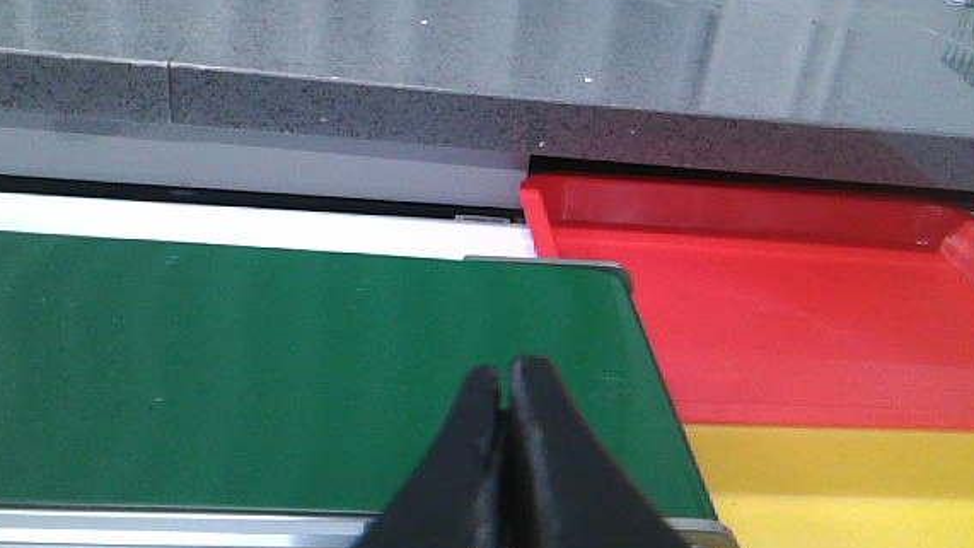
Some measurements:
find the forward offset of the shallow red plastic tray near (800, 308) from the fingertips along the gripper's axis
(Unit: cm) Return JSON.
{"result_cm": 35.8}
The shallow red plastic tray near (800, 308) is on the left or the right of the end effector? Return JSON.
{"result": "right"}
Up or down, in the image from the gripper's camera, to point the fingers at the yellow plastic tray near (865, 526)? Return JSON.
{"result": "down"}
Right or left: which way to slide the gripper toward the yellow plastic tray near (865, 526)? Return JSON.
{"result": "right"}
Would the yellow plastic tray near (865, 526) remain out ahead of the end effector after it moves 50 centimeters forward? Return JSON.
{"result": false}
